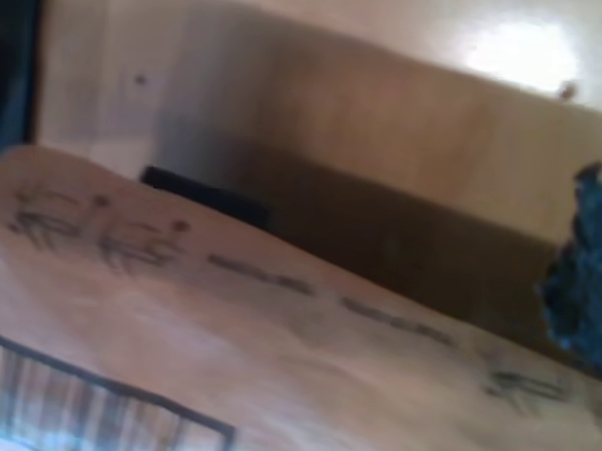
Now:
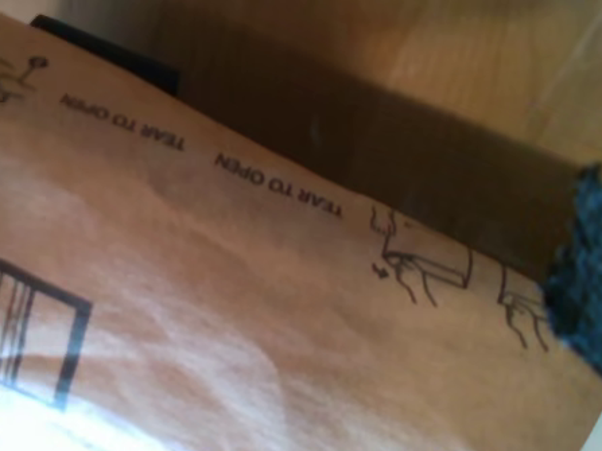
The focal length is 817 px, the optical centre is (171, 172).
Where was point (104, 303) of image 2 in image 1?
[249, 429]
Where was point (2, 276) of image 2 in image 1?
[156, 409]
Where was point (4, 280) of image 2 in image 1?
[159, 412]
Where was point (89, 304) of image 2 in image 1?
[235, 430]
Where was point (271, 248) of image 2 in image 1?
[396, 376]
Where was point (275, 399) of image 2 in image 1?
out of view
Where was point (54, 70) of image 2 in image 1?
[196, 232]
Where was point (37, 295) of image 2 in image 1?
[187, 423]
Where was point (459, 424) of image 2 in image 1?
out of view
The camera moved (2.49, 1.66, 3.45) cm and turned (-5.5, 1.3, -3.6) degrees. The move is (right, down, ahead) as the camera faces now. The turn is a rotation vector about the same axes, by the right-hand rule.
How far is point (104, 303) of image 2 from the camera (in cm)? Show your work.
Match in image 1: (249, 429)
Lens distortion: small
Corrected for the turn = (249, 429) rotated by (5.5, -1.3, 3.6) degrees = (215, 348)
Parallax in x = 215 - 104 = 111 px
Pixels from centre = 215 - 171 = 44 px
Depth = (focal length * move right - pixels from centre * move ahead) / parallax = (817 * 2.49 - 44 * 3.45) / 111 = (2034.33 - 151.8) / 111 = 1882.53 / 111 = 17.0 cm
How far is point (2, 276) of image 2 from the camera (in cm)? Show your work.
Match in image 1: (156, 409)
Lens distortion: small
Corrected for the turn = (156, 409) rotated by (5.5, -1.3, 3.6) degrees = (126, 324)
Parallax in x = 126 - 2 = 124 px
Pixels from centre = 126 - 171 = -45 px
Depth = (focal length * move right - pixels from centre * move ahead) / parallax = (817 * 2.49 - (-45) * 3.45) / 124 = (2034.33 - (-155.25)) / 124 = 2189.58 / 124 = 17.7 cm
